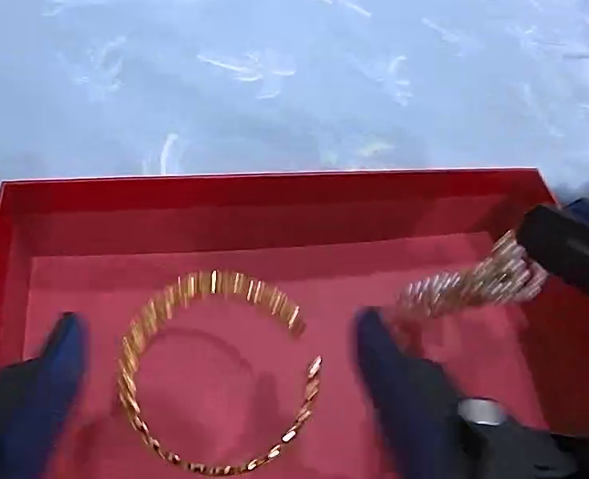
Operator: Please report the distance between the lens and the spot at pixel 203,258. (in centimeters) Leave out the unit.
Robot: 20.8
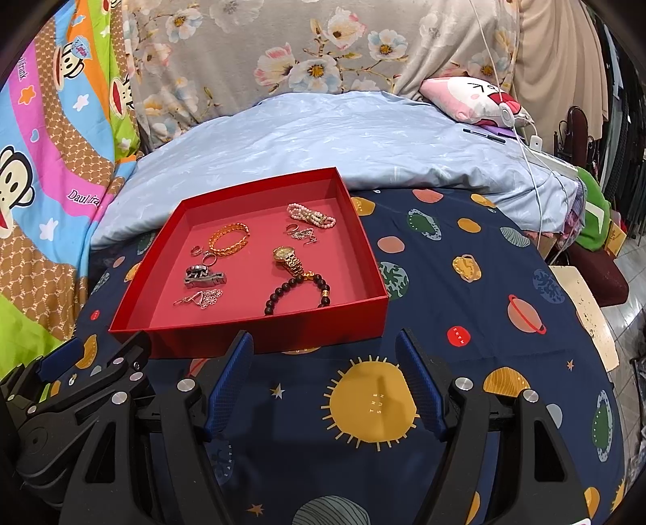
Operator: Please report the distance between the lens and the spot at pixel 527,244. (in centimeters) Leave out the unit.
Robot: 25.0
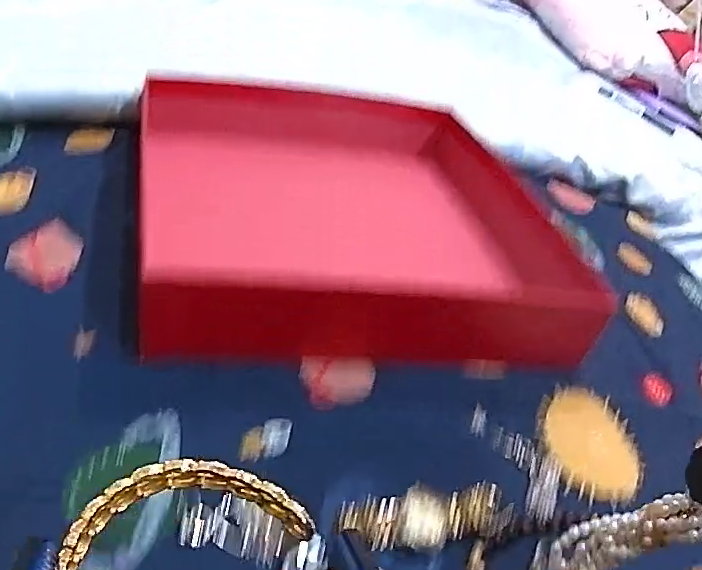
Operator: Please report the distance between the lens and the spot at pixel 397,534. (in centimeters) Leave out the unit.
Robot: 22.2
